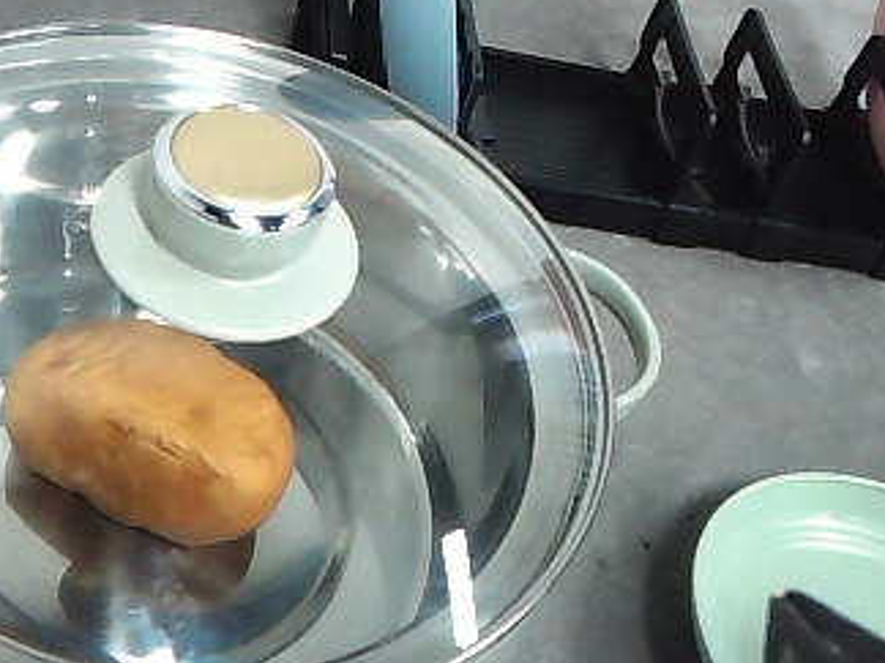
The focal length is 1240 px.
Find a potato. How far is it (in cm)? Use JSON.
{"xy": [135, 416], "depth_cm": 36.8}
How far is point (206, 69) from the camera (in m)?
0.418
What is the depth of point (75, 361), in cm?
38.0
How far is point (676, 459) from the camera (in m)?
0.549
